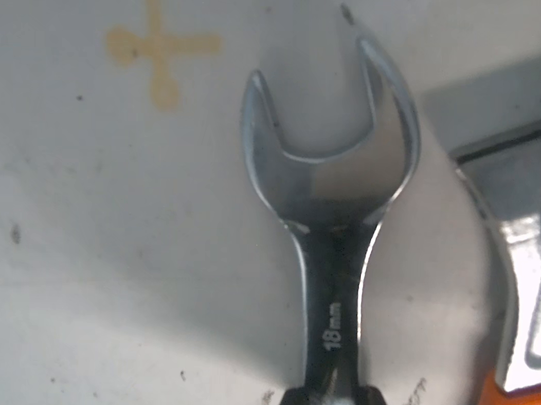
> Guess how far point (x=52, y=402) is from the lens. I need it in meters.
0.129m.
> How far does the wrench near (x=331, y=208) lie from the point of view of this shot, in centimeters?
7.6cm.
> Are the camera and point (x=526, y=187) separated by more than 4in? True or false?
False.
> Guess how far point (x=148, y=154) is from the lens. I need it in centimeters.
8.6cm.
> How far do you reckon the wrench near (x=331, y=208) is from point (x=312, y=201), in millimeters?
5mm.
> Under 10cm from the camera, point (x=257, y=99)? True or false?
True.
